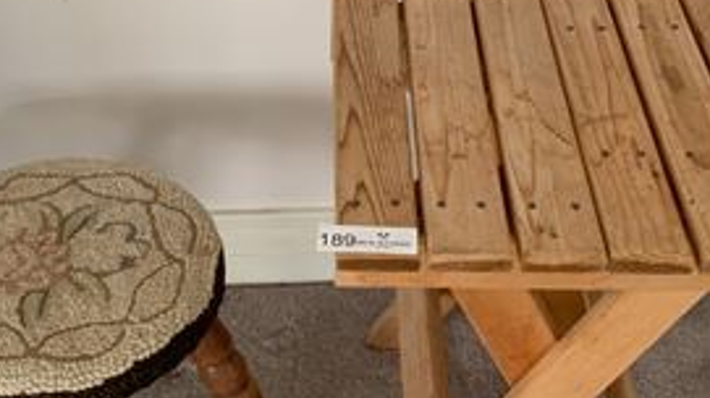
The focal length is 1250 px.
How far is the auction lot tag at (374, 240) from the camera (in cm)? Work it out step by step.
Edges: (318, 239), (418, 241)
Actual size ≈ 7.1 cm
Size in pixels = √((418 - 318)² + (241 - 239)²) = 100 px
Distance from the camera = focal length × actual size / size in pixels = 1250 × 7.1 / 100 = 88.8 cm
